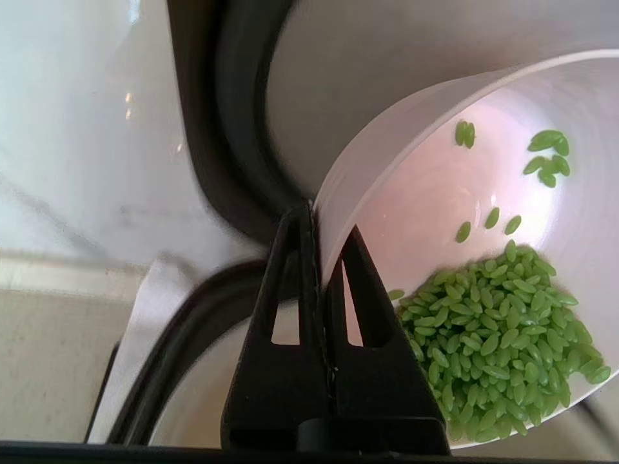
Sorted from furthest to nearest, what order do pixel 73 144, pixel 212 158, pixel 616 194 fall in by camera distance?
pixel 73 144
pixel 212 158
pixel 616 194

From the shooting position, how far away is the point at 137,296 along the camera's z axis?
1.332ft

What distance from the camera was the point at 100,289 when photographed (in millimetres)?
399

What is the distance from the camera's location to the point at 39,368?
348 millimetres

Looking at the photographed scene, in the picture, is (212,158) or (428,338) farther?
(212,158)

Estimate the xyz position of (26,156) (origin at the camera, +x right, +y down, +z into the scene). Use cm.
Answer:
(-22.2, -6.0, 31.0)

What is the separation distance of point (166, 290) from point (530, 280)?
0.326m

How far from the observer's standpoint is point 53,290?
0.394m

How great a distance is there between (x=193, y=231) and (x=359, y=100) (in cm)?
22.4

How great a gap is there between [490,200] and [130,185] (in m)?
0.275

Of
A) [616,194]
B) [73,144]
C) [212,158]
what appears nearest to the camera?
[616,194]

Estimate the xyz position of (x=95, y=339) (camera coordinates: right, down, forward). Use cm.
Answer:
(-20.5, 10.3, 38.2)

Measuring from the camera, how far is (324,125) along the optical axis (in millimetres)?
211

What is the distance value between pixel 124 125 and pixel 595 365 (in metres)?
0.310

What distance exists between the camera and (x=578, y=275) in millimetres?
170

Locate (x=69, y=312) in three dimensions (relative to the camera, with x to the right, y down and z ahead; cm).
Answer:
(-23.7, 8.0, 39.3)

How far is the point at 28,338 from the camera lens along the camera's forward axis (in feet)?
1.193

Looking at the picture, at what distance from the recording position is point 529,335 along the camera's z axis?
160 mm

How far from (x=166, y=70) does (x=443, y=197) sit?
216mm

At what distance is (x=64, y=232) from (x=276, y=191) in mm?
229

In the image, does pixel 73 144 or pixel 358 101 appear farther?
pixel 73 144

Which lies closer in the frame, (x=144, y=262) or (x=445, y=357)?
(x=445, y=357)

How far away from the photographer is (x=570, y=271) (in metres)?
0.173
